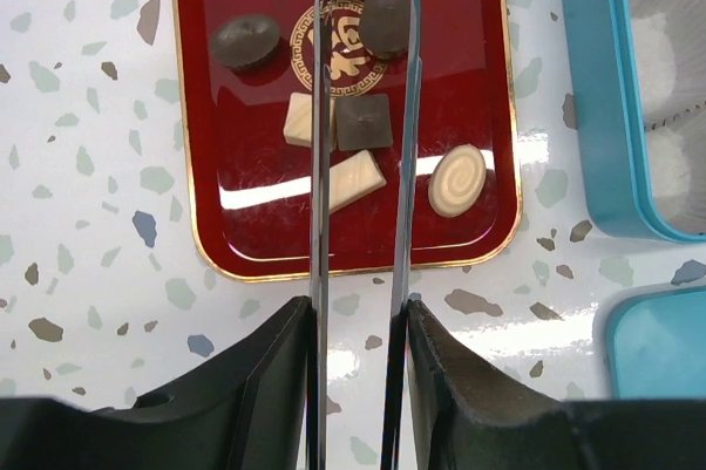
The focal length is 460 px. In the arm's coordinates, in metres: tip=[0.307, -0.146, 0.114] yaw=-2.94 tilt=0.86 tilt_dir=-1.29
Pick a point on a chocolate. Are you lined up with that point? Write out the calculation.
Chocolate: pixel (246, 41)
Spot straight below the gripper: (381, 281)
Gap right in the image ≈ -0.066 m
Gap up in the image ≈ 0.122 m
Image right, in the arm's axes = (cos(yaw), sin(yaw)) = (cos(-2.94), sin(-2.94)) = (-0.980, -0.200)
Image up, in the arm's axes = (-sin(yaw), cos(yaw)) = (0.200, -0.980)
Move = gap right · image right + gap up · image up = -0.066 · (-0.980, -0.200) + 0.122 · (0.200, -0.980) = (0.089, -0.106) m
New position = tip + move = (0.307, -0.146) + (0.089, -0.106) = (0.396, -0.252) m
Distance to move = √(0.089² + (-0.106)²) = 0.138 m
Lined up (within 0.02 m)? 0.138 ≥ 0.02, so no
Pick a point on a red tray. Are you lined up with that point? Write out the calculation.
Red tray: pixel (251, 177)
Spot straight below the gripper: (381, 281)
Gap right in the image ≈ -0.071 m
Gap up in the image ≈ 0.056 m
Image right, in the arm's axes = (cos(yaw), sin(yaw)) = (cos(-2.94), sin(-2.94)) = (-0.980, -0.200)
Image up, in the arm's axes = (-sin(yaw), cos(yaw)) = (0.200, -0.980)
Move = gap right · image right + gap up · image up = -0.071 · (-0.980, -0.200) + 0.056 · (0.200, -0.980) = (0.081, -0.041) m
New position = tip + move = (0.307, -0.146) + (0.081, -0.041) = (0.388, -0.187) m
Distance to move = √(0.081² + (-0.041)²) = 0.091 m
Lined up (within 0.02 m)? 0.091 ≥ 0.02, so no
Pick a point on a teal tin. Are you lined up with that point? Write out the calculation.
Teal tin: pixel (624, 211)
Spot straight below the gripper: (381, 281)
Gap right in the image ≈ 0.112 m
Gap up in the image ≈ 0.036 m
Image right, in the arm's axes = (cos(yaw), sin(yaw)) = (cos(-2.94), sin(-2.94)) = (-0.980, -0.200)
Image up, in the arm's axes = (-sin(yaw), cos(yaw)) = (0.200, -0.980)
Move = gap right · image right + gap up · image up = 0.112 · (-0.980, -0.200) + 0.036 · (0.200, -0.980) = (-0.103, -0.058) m
New position = tip + move = (0.307, -0.146) + (-0.103, -0.058) = (0.204, -0.204) m
Distance to move = √((-0.103)² + (-0.058)²) = 0.118 m
Lined up (within 0.02 m)? 0.118 ≥ 0.02, so no
